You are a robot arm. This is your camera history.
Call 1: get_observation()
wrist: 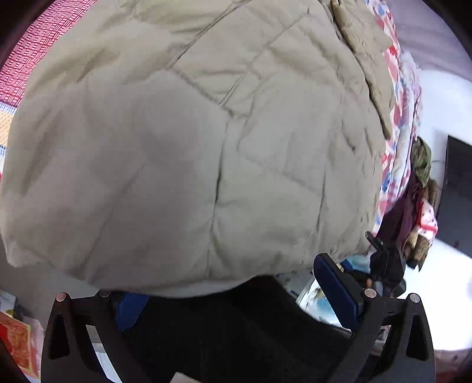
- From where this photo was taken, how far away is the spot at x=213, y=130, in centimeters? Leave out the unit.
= 9.2
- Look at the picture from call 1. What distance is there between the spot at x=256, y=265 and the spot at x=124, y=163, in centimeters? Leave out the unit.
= 10.5
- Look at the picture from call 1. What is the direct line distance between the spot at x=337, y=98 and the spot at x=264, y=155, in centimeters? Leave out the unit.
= 12.3
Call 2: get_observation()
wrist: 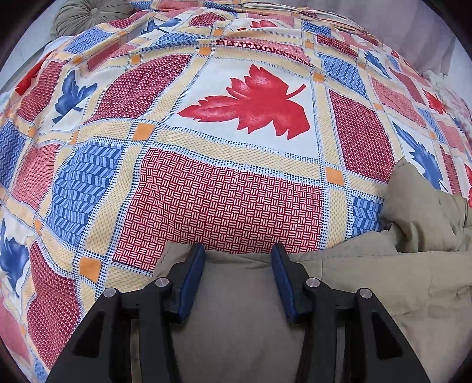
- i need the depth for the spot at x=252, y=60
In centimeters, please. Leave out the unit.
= 19.9
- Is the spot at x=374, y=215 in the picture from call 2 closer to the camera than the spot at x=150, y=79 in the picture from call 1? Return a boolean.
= False
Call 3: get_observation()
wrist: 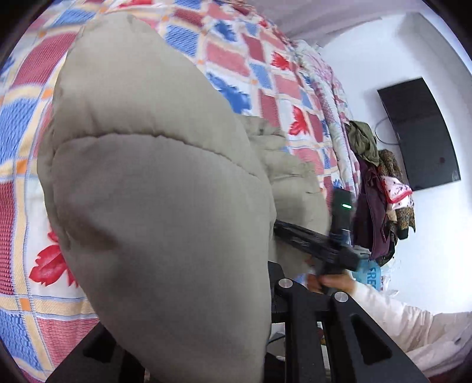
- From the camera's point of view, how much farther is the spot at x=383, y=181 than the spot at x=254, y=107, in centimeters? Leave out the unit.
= 24.0
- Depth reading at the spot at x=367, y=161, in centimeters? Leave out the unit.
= 73.4
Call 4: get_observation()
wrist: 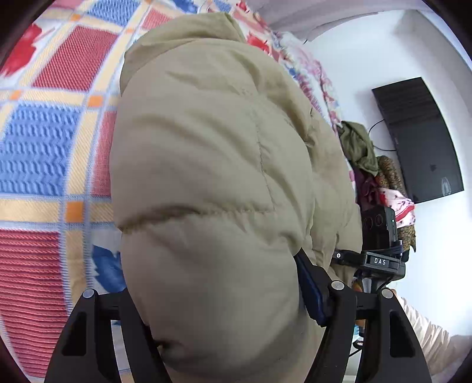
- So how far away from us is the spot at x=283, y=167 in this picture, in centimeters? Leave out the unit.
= 8.9
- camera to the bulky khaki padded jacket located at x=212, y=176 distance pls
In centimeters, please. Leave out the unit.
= 7.4
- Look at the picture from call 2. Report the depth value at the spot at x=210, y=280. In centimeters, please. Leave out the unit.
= 9.9
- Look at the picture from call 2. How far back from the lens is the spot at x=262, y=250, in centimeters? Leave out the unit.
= 11.7
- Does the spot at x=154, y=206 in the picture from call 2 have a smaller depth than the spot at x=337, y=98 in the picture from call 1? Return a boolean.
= True
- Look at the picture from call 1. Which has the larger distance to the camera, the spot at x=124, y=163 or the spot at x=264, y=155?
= spot at x=264, y=155
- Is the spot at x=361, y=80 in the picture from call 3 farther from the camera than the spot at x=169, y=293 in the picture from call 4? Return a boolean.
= True
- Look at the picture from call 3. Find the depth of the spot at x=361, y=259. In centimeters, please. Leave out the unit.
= 19.5
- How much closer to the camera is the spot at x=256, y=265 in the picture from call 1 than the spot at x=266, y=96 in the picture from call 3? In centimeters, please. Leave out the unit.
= 36.4
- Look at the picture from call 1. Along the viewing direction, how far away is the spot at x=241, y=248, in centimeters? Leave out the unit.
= 11.2
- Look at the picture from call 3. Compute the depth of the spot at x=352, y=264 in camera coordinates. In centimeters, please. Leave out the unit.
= 19.3
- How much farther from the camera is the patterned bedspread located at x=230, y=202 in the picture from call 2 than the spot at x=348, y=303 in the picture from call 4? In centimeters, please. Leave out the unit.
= 6.4
